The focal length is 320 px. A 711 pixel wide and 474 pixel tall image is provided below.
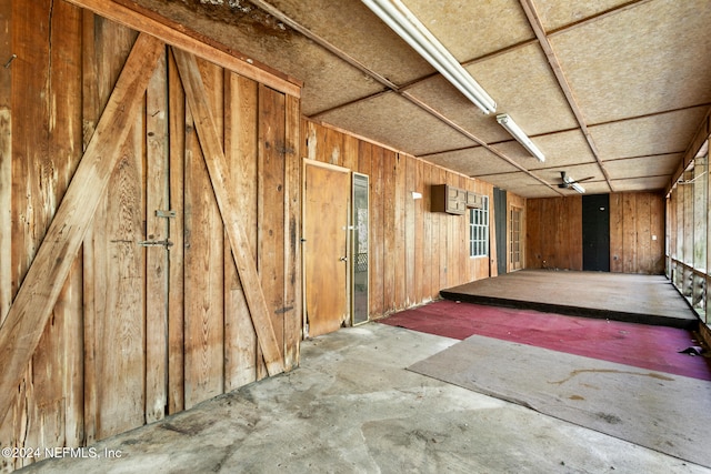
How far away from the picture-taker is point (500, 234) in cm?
926

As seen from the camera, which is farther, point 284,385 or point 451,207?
point 451,207

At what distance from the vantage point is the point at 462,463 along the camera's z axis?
1.71 meters

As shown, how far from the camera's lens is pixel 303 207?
12.4ft

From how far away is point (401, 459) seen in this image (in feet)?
5.69

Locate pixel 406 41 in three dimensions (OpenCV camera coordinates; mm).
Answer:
(332, -1285, 2090)

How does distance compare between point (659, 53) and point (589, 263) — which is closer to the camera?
point (659, 53)

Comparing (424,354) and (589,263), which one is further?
(589,263)

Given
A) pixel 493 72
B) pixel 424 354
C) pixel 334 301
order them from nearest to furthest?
pixel 493 72
pixel 424 354
pixel 334 301

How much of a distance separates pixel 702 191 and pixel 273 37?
6.64m

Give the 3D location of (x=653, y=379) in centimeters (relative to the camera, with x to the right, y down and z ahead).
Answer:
(252, 120, 269)

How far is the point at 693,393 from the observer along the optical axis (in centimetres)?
243

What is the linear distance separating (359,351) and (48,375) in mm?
2435

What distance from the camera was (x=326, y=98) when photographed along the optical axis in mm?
3242

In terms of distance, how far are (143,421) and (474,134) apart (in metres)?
4.53

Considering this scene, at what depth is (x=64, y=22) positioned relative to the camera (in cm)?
175

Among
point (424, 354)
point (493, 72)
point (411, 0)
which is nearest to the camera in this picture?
point (411, 0)

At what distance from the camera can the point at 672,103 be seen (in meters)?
3.22

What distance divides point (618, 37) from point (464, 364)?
2813mm

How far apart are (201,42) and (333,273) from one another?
9.07ft

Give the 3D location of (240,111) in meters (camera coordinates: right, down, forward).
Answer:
(-0.92, -1.01, 2.55)

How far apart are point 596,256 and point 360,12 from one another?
36.9 ft

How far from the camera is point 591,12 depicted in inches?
76.3
